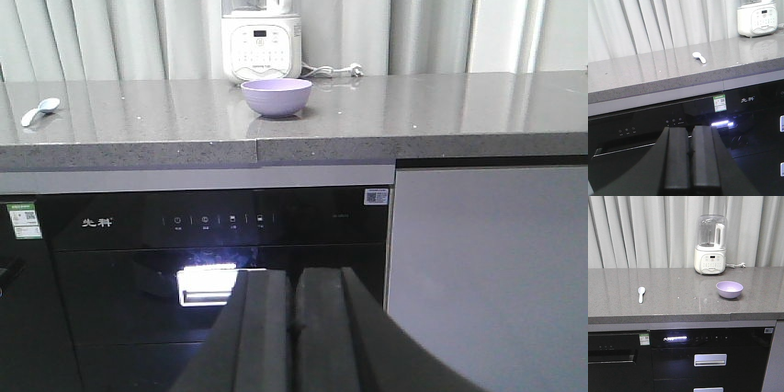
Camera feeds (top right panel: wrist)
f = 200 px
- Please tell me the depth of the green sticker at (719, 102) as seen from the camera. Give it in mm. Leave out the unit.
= 759
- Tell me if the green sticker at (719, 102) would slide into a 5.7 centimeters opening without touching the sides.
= yes
